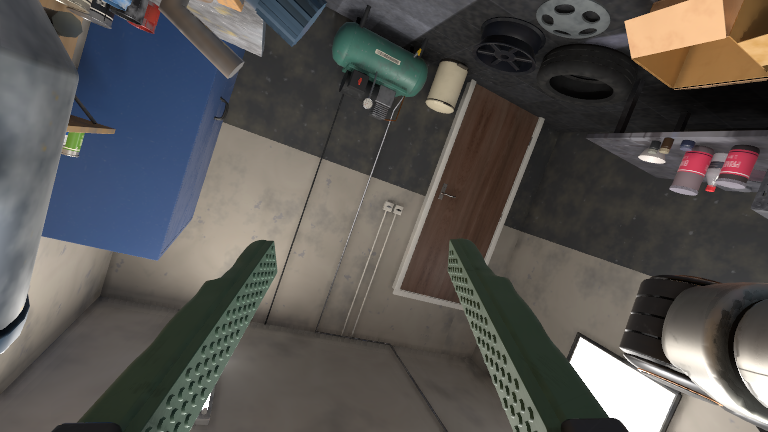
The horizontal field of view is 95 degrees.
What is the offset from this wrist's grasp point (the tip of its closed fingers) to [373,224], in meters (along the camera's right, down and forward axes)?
(-0.085, 0.058, 3.020)

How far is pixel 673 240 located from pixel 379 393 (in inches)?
92.84

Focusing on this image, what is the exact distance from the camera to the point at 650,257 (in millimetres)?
2557

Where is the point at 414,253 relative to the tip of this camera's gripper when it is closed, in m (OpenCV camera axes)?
(0.292, 0.328, 3.096)

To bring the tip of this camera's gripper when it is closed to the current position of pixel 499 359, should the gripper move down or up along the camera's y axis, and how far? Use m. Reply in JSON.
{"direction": "down", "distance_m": 0.021}

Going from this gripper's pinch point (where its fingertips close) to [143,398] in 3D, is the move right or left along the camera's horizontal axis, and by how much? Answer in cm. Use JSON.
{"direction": "left", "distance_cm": 4.2}

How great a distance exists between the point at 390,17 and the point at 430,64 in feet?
2.190

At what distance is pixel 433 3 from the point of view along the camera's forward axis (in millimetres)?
2139

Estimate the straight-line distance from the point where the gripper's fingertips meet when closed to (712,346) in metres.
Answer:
0.274

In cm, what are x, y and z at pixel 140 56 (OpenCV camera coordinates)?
(-97.8, -64.0, 141.5)

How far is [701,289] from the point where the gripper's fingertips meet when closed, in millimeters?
303

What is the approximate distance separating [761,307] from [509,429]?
3080mm

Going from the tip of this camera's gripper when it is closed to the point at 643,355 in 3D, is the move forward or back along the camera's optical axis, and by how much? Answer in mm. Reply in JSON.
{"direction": "forward", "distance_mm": 148}

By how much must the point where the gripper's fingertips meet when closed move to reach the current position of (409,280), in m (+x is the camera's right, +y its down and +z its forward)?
(0.249, 0.585, 3.135)

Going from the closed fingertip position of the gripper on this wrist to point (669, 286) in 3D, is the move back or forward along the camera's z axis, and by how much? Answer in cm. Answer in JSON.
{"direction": "forward", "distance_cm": 15.2}

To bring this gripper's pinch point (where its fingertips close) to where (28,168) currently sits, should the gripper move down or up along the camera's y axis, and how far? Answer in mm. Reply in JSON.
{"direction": "up", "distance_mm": 32}

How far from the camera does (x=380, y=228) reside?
10.493ft

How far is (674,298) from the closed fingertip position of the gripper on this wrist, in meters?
0.308

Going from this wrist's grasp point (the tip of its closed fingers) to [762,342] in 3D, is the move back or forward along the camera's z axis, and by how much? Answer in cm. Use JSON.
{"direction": "forward", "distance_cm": 6.2}

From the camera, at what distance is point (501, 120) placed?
3290 mm
